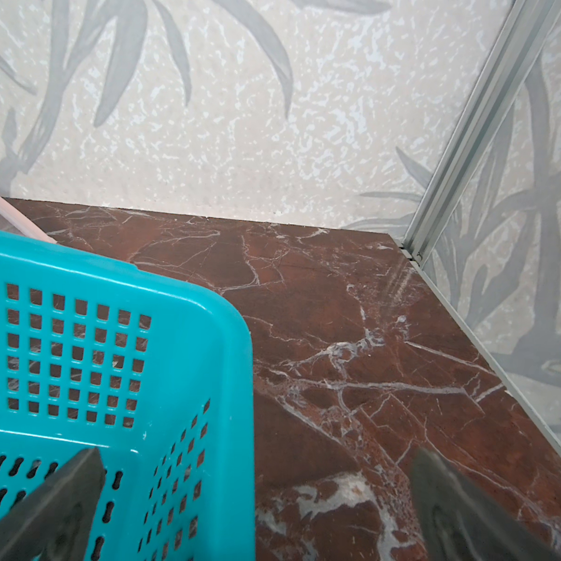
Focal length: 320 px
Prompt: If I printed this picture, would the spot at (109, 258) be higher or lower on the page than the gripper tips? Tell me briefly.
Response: In the picture, the spot at (109, 258) appears higher than the gripper tips.

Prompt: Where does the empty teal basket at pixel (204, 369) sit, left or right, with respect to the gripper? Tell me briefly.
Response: It's left for the empty teal basket at pixel (204, 369).

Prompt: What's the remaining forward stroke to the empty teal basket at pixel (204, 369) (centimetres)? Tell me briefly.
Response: 5.6 cm along the approach axis.

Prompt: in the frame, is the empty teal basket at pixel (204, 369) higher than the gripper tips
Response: Yes.

